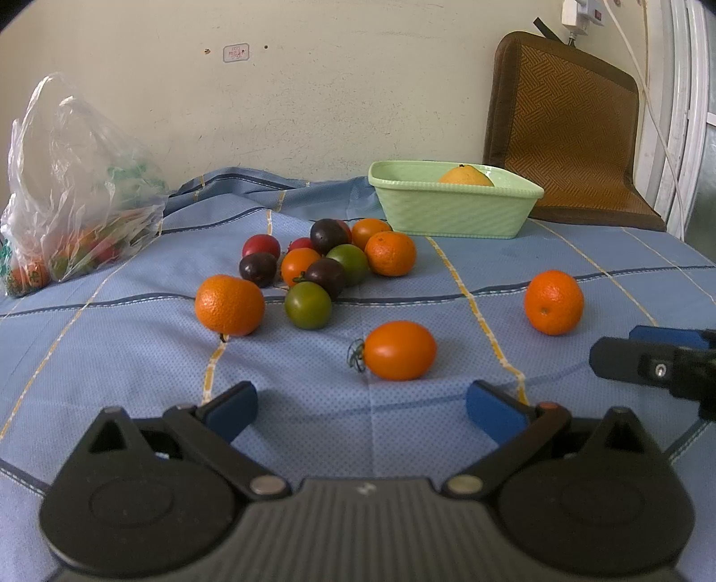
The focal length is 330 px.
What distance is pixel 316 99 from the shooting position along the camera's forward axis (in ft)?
1.214

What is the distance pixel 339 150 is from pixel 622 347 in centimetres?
41.1

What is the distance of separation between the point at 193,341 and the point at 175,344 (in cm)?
1.2

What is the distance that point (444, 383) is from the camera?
0.503ft

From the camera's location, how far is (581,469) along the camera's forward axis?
56 millimetres

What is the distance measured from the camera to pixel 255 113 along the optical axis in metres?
0.365

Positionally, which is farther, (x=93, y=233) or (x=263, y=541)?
(x=93, y=233)

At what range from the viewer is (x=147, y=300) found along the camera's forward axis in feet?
0.706

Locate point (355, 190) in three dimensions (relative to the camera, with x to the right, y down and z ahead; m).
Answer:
(-0.015, -0.156, 0.432)

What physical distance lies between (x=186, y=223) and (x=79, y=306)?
0.577 feet

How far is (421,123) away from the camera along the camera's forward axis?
0.411 m

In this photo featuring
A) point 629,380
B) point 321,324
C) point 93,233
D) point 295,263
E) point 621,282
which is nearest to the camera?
point 629,380

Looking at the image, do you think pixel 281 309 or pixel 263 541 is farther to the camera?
pixel 281 309

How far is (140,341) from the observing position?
0.586 ft

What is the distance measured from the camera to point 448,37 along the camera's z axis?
334mm

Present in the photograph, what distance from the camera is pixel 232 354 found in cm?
17.4

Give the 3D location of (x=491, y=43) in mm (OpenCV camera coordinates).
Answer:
(179, -377, 341)

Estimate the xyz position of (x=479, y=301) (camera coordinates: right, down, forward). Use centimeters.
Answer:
(7.5, -0.3, 21.3)

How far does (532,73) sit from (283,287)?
45.5 cm

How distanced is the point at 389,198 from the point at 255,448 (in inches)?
9.26

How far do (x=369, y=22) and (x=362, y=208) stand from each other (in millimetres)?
260

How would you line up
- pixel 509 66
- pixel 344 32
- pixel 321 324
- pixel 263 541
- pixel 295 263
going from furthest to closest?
pixel 509 66 > pixel 344 32 > pixel 295 263 > pixel 321 324 > pixel 263 541

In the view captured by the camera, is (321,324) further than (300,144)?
No
